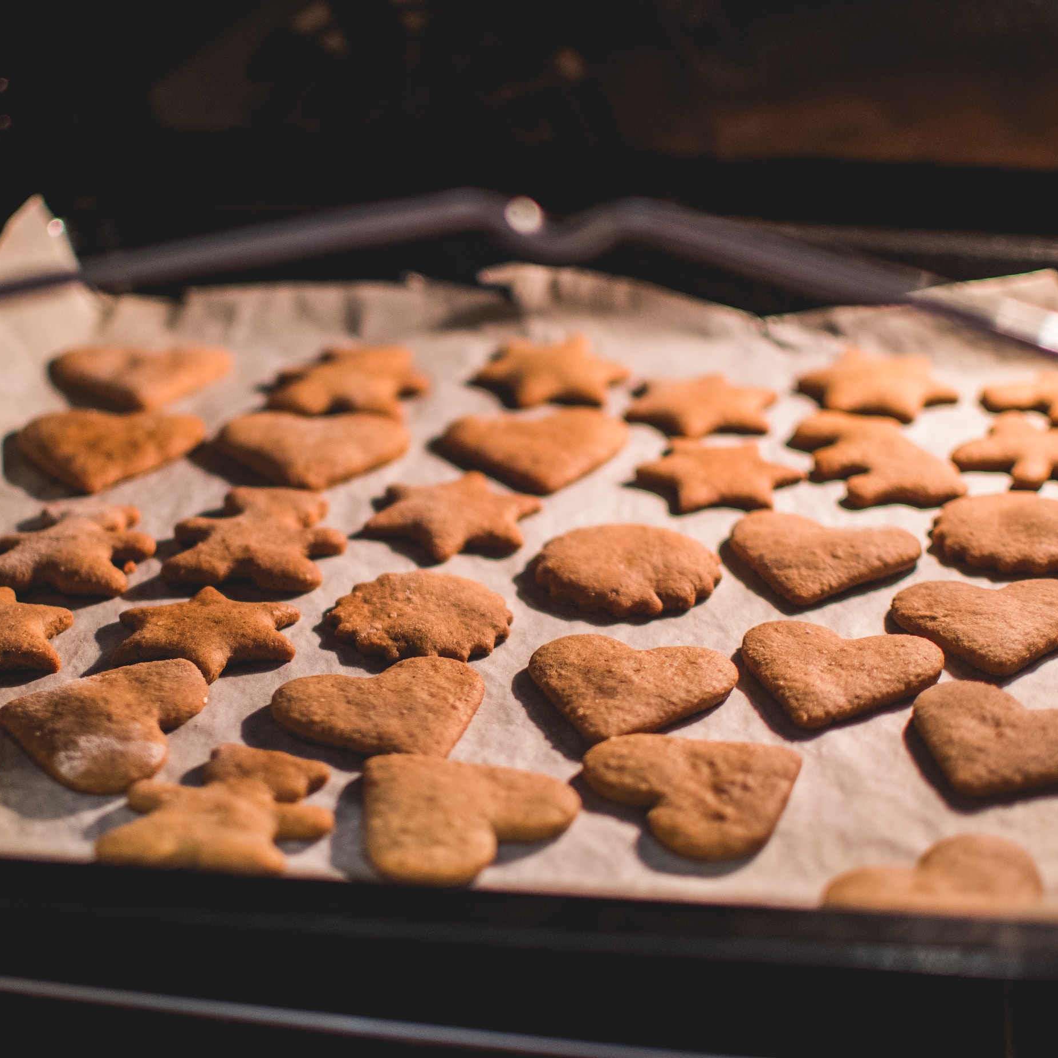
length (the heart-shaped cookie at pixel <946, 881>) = 5.4 centimetres.
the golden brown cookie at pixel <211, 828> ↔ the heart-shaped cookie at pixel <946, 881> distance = 19.0 centimetres.
